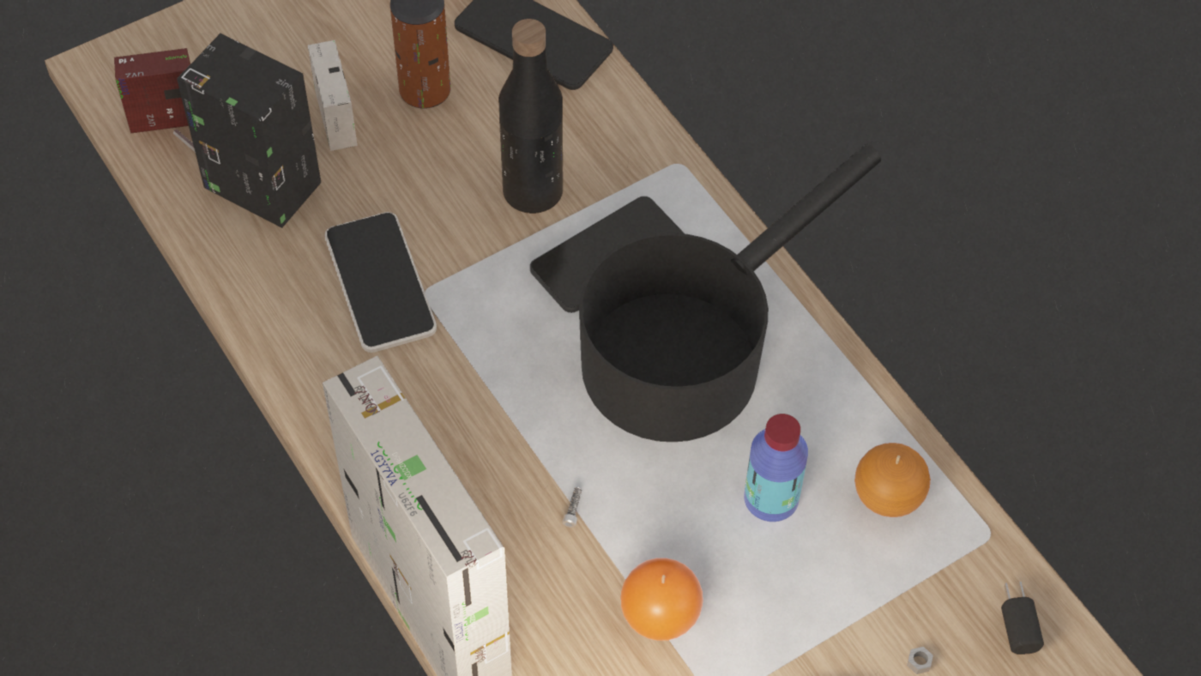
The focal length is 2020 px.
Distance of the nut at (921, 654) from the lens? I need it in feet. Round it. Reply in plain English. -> The nut at (921, 654) appears at a camera distance of 6 feet.
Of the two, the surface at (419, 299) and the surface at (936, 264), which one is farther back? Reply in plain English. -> Of the surface at (419, 299) and the surface at (936, 264), the camera is farther from the surface at (936, 264).
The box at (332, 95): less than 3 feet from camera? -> no
